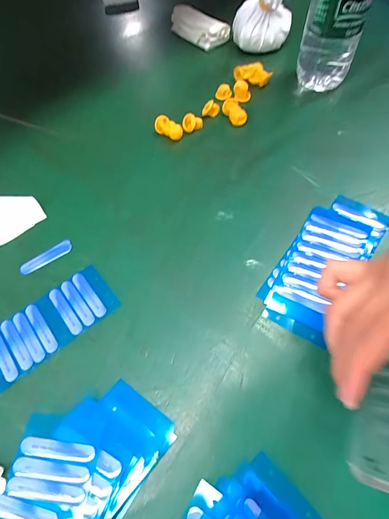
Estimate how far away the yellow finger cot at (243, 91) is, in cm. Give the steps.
Edge pixels: (241, 80), (241, 103)
Actual span ≈ 3.0 cm
Apparent span = 103 - 80 = 23 px
Focal length ≈ 320 px
Distance from the camera = focal length * actual span / apparent span = 320 * 3.0 / 23 = 41.7 cm
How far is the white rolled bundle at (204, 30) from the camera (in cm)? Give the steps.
Edge pixels: (171, 14), (227, 41)
Actual span ≈ 9.5 cm
Apparent span = sqrt((227 - 171)^2 + (41 - 14)^2) = 62 px
Distance from the camera = focal length * actual span / apparent span = 320 * 9.5 / 62 = 49.0 cm
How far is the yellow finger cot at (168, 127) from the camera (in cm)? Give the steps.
Edge pixels: (154, 121), (183, 135)
Actual span ≈ 3.9 cm
Apparent span = sqrt((183 - 154)^2 + (135 - 121)^2) = 32 px
Distance from the camera = focal length * actual span / apparent span = 320 * 3.9 / 32 = 39.0 cm
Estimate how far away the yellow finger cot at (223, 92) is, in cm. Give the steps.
Edge pixels: (223, 83), (223, 101)
Actual span ≈ 2.3 cm
Apparent span = 101 - 83 = 18 px
Distance from the camera = focal length * actual span / apparent span = 320 * 2.3 / 18 = 40.9 cm
